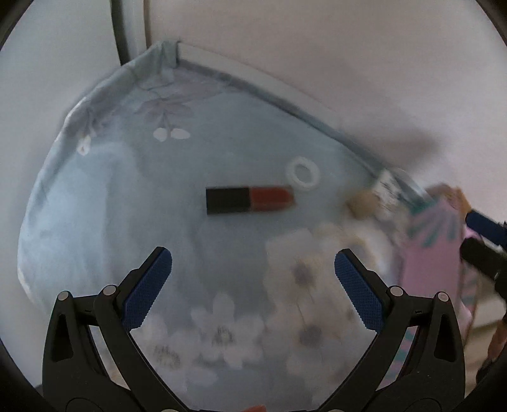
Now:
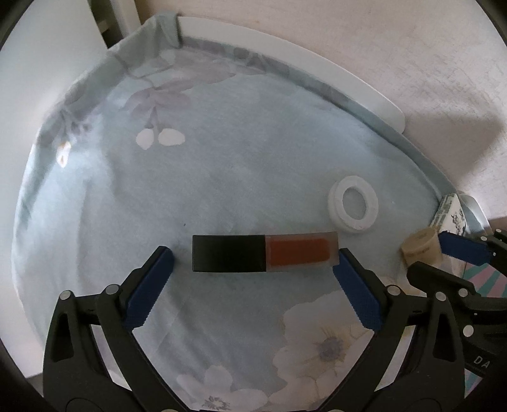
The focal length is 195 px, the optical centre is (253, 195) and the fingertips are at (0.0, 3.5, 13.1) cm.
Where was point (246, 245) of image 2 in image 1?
[237, 193]
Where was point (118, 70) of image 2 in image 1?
[132, 81]
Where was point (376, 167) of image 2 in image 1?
[318, 152]
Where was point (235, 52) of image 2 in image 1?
[220, 76]
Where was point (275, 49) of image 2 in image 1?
[248, 75]
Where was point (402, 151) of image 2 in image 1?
[340, 142]
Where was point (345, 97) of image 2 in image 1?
[296, 108]
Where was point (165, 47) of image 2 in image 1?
[165, 67]
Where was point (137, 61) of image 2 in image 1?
[144, 76]
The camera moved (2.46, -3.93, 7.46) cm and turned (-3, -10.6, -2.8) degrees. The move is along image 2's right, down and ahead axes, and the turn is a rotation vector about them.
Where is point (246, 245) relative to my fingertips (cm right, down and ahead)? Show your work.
Same point in image 1: (237, 193)
Lens distortion: small
Without the rotation = (237, 193) rotated by (3, 10.6, 2.8) degrees = (274, 183)
Disparity in y = 183 - 245 = -62 px
Pixels from centre = 183 - 195 = -12 px
Depth = (focal length * move down - pixels from centre * move ahead) / disparity = (195 * (-3.93) - (-12) * 7.46) / (-62) = (-766.35 - (-89.52)) / (-62) = -676.83 / (-62) = 10.9 cm
Right of the camera = (x - centre x) * depth / focal length = (246 - 253) * 10.9 / 195 = -0.4 cm
Down from the camera = (y - centre y) * depth / focal length = (245 - 195) * 10.9 / 195 = 2.8 cm
From the fingertips = (right, down, depth) - fingertips = (-0.4, 2.8, 10.9) - (0.0, 3.5, 13.1) = (-0.4, -0.7, -2.2) cm
Is that point where the fingertips would close? maybe
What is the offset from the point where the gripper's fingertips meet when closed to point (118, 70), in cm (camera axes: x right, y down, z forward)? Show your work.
Same point in image 1: (132, 81)
Lens distortion: too large to triangulate
Estimated depth: about 13.6 cm
Right of the camera: about -14.3 cm
Down from the camera: about -13.4 cm
From the fingertips = (right, down, depth) - fingertips = (-14.3, -13.4, 13.6) - (0.0, 3.5, 13.1) = (-14.3, -16.9, 0.5) cm
Is that point where the fingertips would close? no
